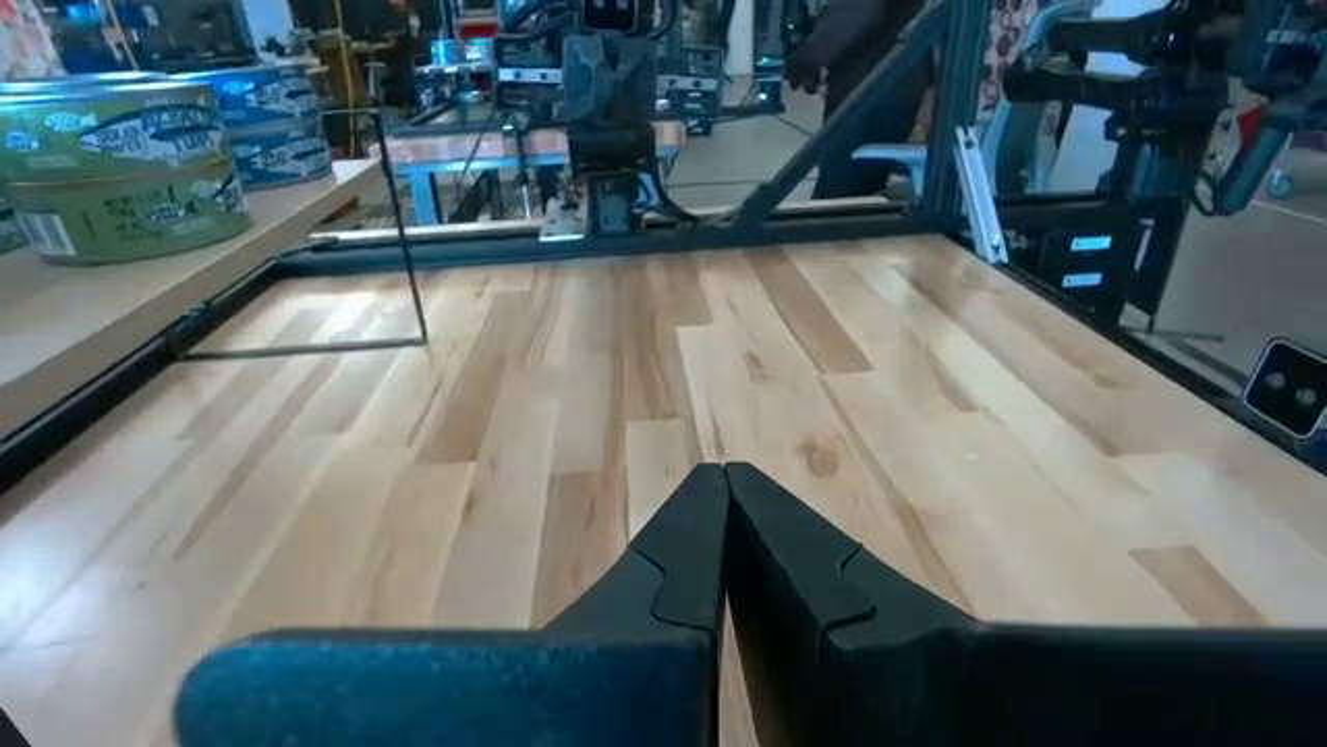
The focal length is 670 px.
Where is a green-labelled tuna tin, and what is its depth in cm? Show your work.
Location: (98, 220)
Endpoints: (126, 179), (136, 257)
Size in the image = √((136 - 126)² + (257 - 179)²) = 79 px
Physical size ≈ 3.1 cm
Distance = focal length × physical size / size in the image = 670 × 3.1 / 79 = 26.3 cm
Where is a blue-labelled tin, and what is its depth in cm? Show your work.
Location: (264, 94)
Endpoints: (245, 69), (250, 125)
Size in the image = √((250 - 245)² + (125 - 69)²) = 56 px
Physical size ≈ 3.0 cm
Distance = focal length × physical size / size in the image = 670 × 3.0 / 56 = 35.9 cm
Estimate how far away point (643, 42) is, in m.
0.51
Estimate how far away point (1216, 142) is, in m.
0.72
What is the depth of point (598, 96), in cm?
50.7
